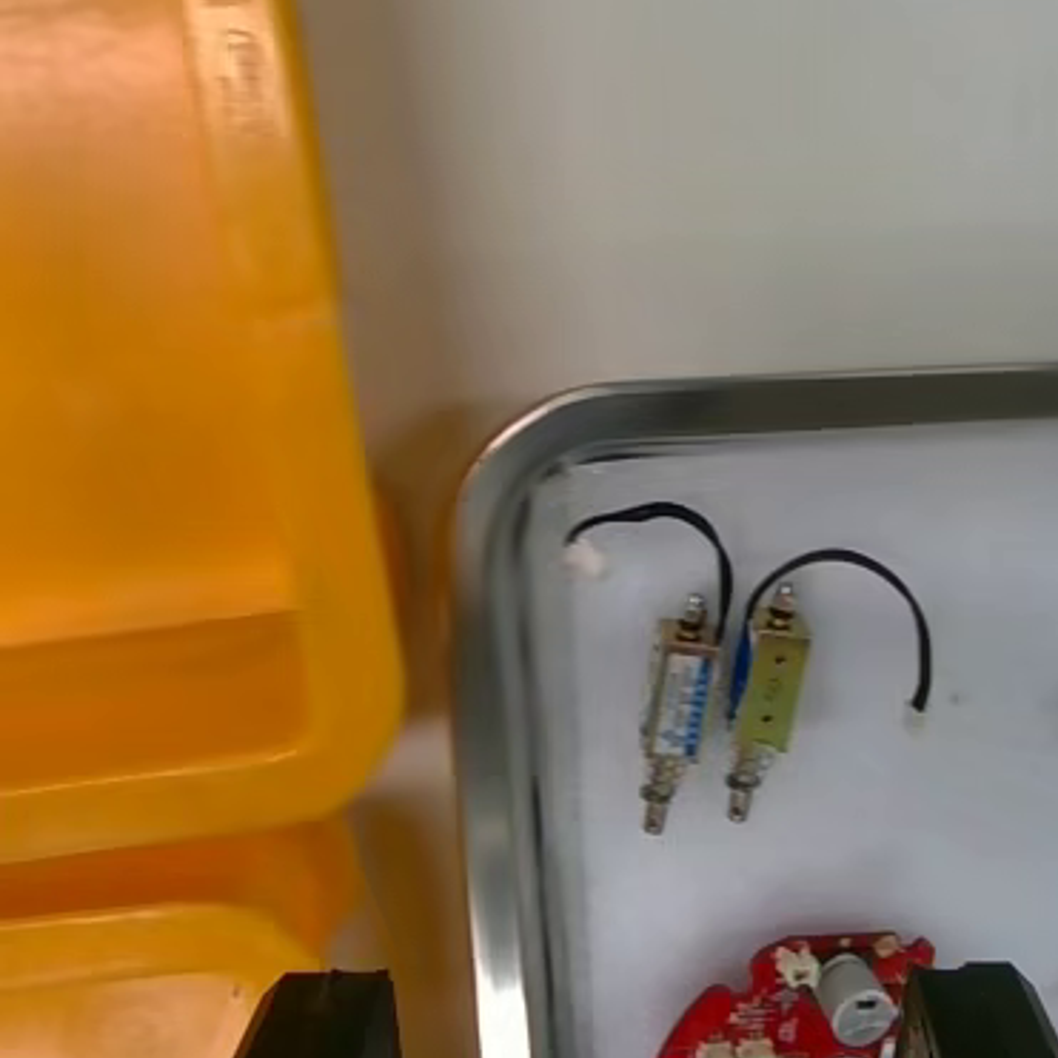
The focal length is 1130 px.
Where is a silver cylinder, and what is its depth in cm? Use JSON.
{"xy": [848, 993], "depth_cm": 27.1}
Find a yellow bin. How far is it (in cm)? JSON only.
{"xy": [192, 580], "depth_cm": 25.6}
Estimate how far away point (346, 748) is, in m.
0.204
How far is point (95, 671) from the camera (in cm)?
24.8
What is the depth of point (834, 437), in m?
0.266
